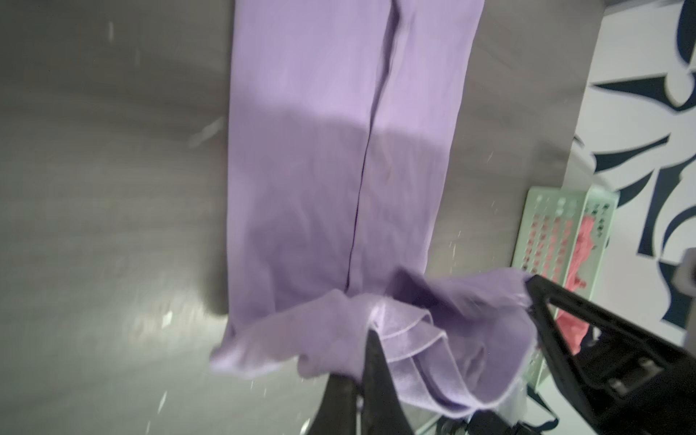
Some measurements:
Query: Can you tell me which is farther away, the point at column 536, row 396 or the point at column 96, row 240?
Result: point at column 536, row 396
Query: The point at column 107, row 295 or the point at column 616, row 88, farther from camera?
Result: point at column 616, row 88
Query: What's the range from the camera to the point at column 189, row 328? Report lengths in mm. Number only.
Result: 166
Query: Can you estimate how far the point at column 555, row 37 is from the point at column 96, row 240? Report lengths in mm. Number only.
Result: 600
